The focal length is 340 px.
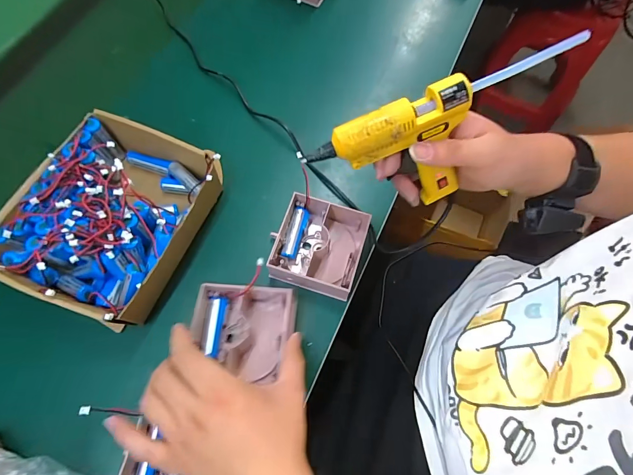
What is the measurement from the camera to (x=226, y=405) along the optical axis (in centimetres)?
27.3

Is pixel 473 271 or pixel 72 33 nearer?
pixel 473 271

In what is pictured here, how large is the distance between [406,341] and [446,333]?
11.0 cm

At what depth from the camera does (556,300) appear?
349 millimetres

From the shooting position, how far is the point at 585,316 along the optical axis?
29.4 centimetres

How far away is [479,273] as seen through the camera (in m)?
0.497

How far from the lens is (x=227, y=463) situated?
26.0cm

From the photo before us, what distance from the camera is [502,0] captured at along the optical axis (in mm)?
1028

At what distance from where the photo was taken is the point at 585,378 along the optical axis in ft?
0.870

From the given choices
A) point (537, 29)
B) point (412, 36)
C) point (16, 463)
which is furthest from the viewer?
point (537, 29)

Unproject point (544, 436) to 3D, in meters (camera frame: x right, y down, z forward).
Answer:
(0.185, 0.162, 0.275)

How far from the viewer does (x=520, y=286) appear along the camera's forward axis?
389 mm

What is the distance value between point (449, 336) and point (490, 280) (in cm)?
10.8

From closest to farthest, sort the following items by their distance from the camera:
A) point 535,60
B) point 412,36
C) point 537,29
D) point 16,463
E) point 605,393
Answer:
point 605,393
point 535,60
point 16,463
point 412,36
point 537,29

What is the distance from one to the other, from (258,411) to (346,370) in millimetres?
285

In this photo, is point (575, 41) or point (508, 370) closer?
point (575, 41)

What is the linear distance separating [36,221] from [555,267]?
0.568 metres

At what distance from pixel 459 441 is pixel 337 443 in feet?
0.621

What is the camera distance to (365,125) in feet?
0.929

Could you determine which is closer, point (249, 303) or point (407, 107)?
point (407, 107)

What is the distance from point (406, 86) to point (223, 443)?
743 mm

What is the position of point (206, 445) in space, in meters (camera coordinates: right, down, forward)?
(-0.087, 0.165, 0.267)

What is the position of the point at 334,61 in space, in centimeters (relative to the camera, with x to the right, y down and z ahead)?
(3.5, -34.4, 68.1)
